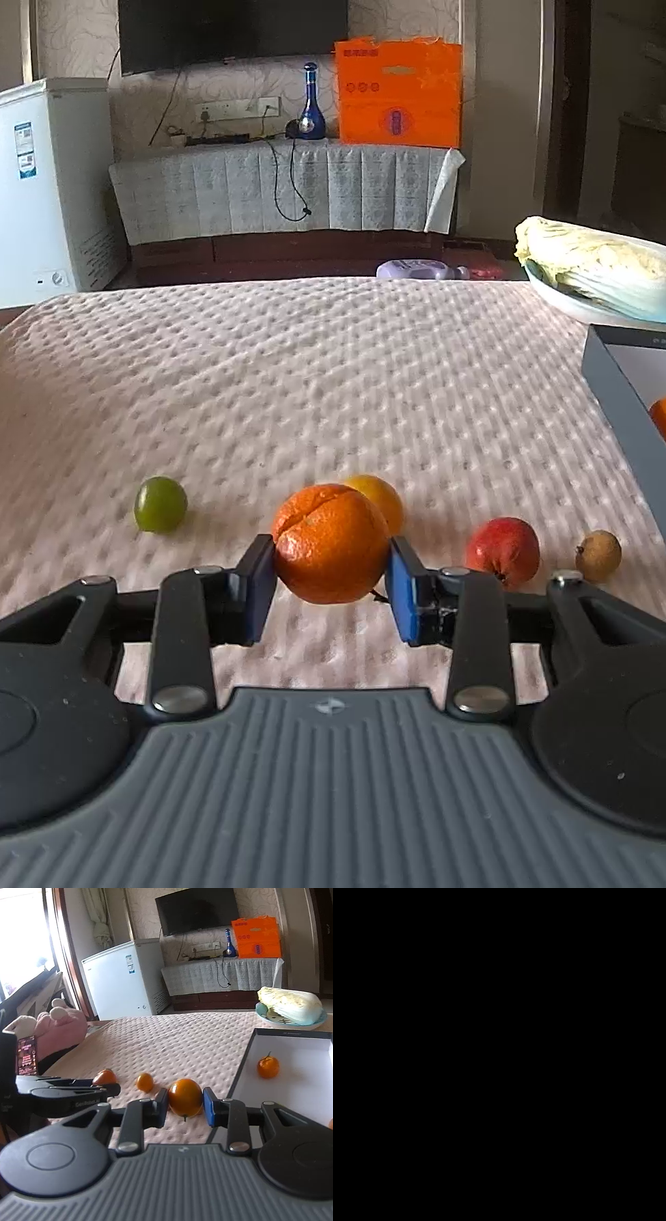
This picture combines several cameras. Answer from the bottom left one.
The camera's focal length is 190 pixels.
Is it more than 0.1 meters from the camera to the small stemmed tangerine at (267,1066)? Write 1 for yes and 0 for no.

1

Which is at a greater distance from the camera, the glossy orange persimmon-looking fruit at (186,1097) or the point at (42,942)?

the point at (42,942)

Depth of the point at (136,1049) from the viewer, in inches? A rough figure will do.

20 inches

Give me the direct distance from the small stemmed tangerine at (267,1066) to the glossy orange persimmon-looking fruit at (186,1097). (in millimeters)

206 millimeters

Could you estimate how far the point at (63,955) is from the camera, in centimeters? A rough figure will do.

196 centimeters

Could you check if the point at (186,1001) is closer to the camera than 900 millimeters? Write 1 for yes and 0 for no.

0

